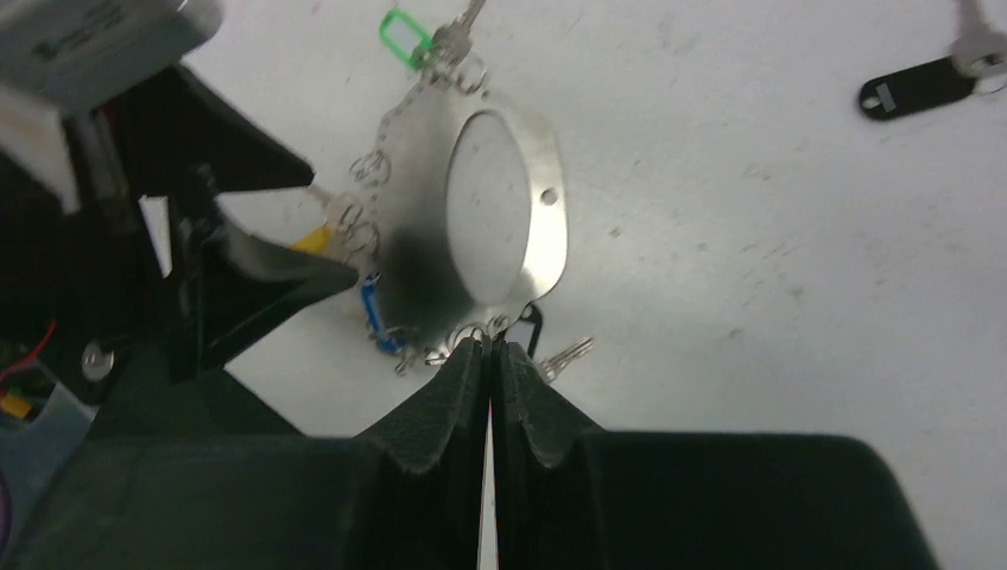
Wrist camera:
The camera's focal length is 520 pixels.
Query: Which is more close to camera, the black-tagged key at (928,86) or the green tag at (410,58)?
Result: black-tagged key
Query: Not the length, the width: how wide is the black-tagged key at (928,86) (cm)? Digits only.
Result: 2.1
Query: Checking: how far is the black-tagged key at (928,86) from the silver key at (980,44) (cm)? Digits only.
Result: 2.8
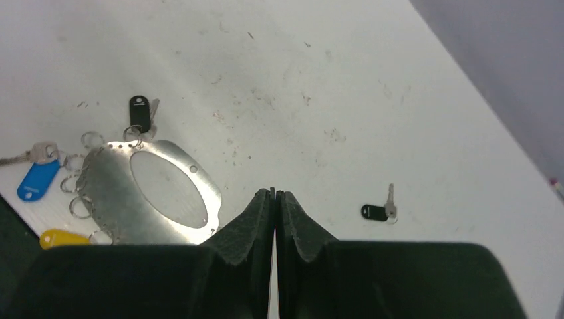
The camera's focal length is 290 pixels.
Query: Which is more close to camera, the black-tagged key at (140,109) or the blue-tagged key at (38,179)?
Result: blue-tagged key
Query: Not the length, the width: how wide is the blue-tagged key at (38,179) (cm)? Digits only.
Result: 2.4
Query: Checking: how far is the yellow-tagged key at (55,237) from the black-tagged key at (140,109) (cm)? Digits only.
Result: 15.8
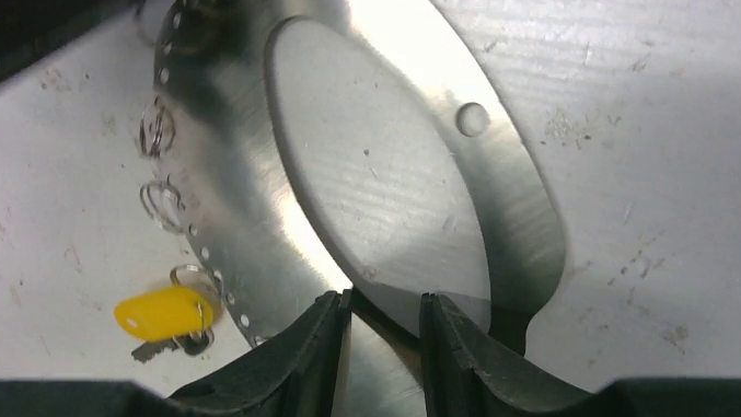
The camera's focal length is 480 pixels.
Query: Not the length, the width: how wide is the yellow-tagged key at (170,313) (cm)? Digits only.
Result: 1.9
